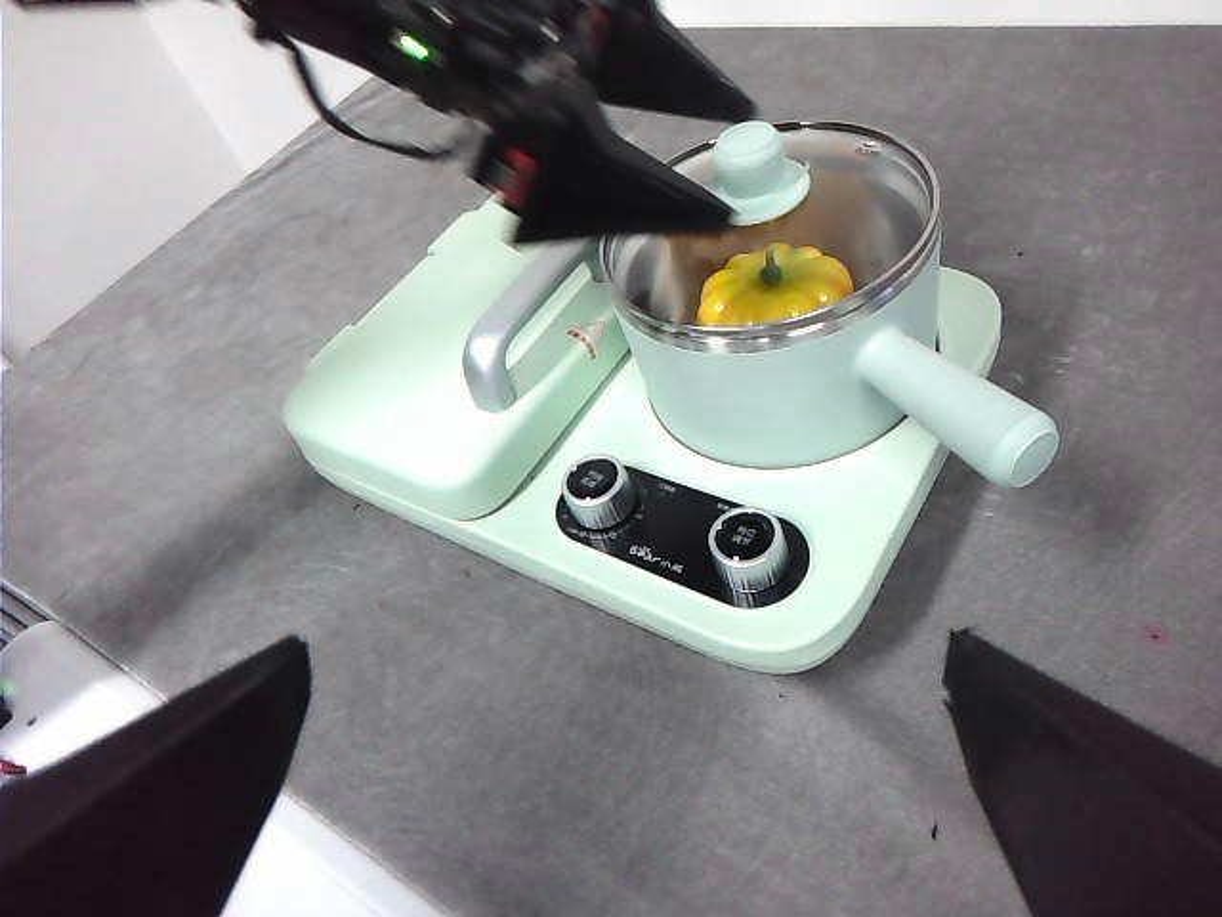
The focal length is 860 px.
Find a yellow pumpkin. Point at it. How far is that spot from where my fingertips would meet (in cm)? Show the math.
Where the fingertips would meet: at (633, 662), depth ≈ 12.3 cm
Yellow pumpkin: at (783, 281), depth ≈ 42.9 cm
Forward = object depth - fingertip depth = 42.9 - 12.3 = 30.6 cm
Right of the fingertips ≈ 7.7 cm
Down from the fingertips ≈ -11.6 cm
Distance = sqrt(forward^2 + right^2 + down^2) = sqrt(30.6^2 + 7.7^2 + (-11.6)^2) = 33.6 cm
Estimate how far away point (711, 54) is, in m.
0.84
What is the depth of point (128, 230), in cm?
146.3
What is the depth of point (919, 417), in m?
0.36
